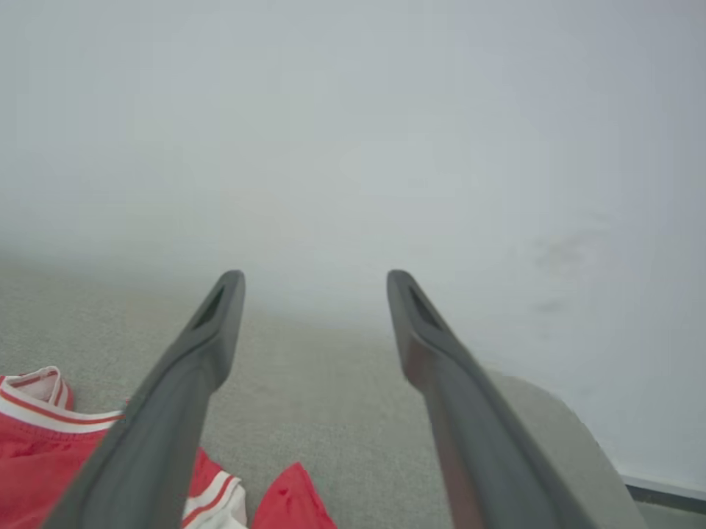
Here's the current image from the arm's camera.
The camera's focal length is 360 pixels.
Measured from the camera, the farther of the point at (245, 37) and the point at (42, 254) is the point at (42, 254).
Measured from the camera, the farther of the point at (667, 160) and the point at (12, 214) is the point at (12, 214).
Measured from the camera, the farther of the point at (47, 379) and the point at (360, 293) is the point at (360, 293).
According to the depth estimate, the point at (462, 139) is 47.8 cm from the camera.
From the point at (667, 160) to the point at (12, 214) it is 104.0 cm.
